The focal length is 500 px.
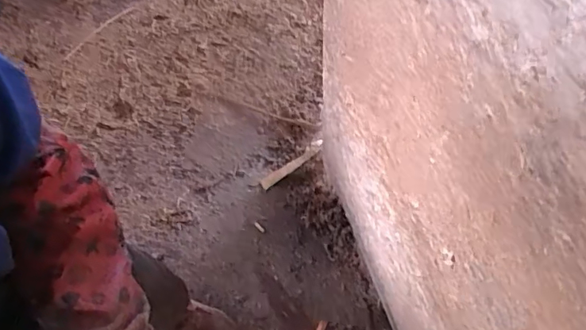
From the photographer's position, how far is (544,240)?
0.385m

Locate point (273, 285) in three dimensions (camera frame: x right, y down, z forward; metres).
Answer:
(-0.052, 0.325, 1.351)

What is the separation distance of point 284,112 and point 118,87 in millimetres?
547

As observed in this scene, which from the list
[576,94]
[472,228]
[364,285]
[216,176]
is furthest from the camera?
[216,176]

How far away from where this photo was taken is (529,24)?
31.5cm

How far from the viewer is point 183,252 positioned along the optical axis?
4.586 ft

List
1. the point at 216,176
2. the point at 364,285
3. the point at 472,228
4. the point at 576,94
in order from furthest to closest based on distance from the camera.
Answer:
the point at 216,176 → the point at 364,285 → the point at 472,228 → the point at 576,94

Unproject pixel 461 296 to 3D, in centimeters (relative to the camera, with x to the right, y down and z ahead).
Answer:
(20.6, 16.1, 61.6)

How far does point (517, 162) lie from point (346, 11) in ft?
1.234

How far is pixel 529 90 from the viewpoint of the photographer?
1.110ft

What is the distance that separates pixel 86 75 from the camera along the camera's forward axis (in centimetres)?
163.8

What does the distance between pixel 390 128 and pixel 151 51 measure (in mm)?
1161

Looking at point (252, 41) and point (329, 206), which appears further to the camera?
point (252, 41)

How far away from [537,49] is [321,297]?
1101 millimetres

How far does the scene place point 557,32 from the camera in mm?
293

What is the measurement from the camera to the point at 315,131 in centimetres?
146.7

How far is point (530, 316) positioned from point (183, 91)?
1.297 metres

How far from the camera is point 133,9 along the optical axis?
1704 mm

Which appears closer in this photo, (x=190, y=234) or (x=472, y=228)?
(x=472, y=228)

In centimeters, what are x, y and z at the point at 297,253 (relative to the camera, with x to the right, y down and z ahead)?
(1.2, 24.0, 136.8)

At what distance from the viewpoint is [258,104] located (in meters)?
1.549

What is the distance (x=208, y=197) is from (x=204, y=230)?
97 millimetres

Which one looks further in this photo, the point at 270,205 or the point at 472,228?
the point at 270,205
